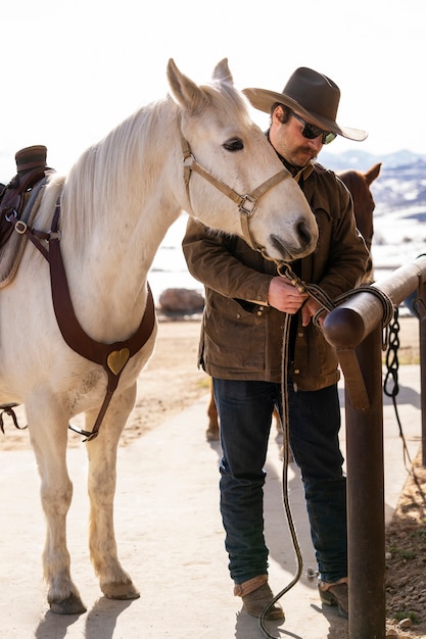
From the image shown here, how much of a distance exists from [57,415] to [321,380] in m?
1.04

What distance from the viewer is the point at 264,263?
3234mm

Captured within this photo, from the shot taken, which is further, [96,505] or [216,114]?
[96,505]

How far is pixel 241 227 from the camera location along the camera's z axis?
9.59 feet

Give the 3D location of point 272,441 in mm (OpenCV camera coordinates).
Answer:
(444, 915, 6324)

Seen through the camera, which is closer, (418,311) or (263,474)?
(263,474)

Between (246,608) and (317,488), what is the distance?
0.55 meters

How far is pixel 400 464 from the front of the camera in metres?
5.50

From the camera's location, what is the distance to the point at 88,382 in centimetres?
334

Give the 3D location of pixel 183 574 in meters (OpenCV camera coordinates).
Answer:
(-0.13, 1.16, 3.83)

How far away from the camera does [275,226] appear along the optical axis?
9.25 feet

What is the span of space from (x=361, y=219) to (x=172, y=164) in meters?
2.64

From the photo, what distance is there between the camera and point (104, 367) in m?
3.34

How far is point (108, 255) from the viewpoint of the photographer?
10.9ft

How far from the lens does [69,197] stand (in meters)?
3.43

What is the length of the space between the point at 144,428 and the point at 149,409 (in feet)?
2.84

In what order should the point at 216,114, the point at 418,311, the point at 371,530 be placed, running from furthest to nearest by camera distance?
the point at 418,311, the point at 216,114, the point at 371,530

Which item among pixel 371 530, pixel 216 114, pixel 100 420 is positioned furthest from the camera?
pixel 100 420

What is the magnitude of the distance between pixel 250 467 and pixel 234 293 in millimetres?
693

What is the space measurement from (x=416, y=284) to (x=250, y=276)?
681 millimetres

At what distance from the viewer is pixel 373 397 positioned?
246 cm

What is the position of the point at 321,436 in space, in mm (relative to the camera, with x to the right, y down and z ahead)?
(415, 449, 3234)
